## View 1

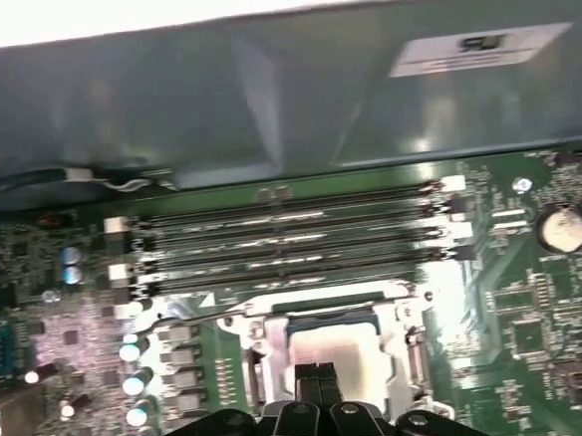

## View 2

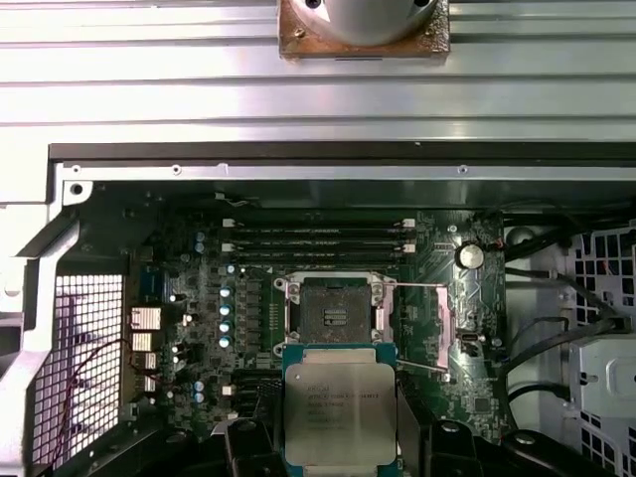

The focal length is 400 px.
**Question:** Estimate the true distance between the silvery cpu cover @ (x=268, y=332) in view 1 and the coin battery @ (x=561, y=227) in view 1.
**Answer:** The distance from the silvery cpu cover @ (x=268, y=332) in view 1 to the coin battery @ (x=561, y=227) in view 1 is 14.4 cm.

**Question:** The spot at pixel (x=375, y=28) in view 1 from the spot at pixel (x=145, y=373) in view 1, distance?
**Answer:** The direct distance between the spot at pixel (x=375, y=28) in view 1 and the spot at pixel (x=145, y=373) in view 1 works out to 17.4 cm.

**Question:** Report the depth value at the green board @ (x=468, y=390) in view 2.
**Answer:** The camera sees the green board @ (x=468, y=390) in view 2 at a depth of 32.5 cm.

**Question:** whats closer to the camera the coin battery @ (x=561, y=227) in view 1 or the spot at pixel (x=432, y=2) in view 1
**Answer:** Weighing the coin battery @ (x=561, y=227) in view 1 against the spot at pixel (x=432, y=2) in view 1 for camera distance, the nearer is the spot at pixel (x=432, y=2) in view 1.

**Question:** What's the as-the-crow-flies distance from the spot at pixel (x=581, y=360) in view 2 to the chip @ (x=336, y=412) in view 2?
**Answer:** Going straight from the spot at pixel (x=581, y=360) in view 2 to the chip @ (x=336, y=412) in view 2 covers 18.6 cm.

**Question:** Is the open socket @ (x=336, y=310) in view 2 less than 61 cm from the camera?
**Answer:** yes

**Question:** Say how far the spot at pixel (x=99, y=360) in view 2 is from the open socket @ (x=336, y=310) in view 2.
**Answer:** The distance separating the spot at pixel (x=99, y=360) in view 2 and the open socket @ (x=336, y=310) in view 2 is roughly 17.8 cm.

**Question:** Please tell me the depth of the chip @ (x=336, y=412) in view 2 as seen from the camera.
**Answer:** The chip @ (x=336, y=412) in view 2 appears at a camera distance of 15.0 cm.

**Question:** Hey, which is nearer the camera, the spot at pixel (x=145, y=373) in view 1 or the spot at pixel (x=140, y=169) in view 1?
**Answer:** Between the spot at pixel (x=145, y=373) in view 1 and the spot at pixel (x=140, y=169) in view 1, the one that comes first in depth is the spot at pixel (x=140, y=169) in view 1.

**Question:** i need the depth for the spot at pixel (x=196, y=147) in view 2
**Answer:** The z-distance from the camera to the spot at pixel (x=196, y=147) in view 2 is 19.1 cm.

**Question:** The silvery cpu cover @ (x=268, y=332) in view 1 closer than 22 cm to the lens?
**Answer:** yes

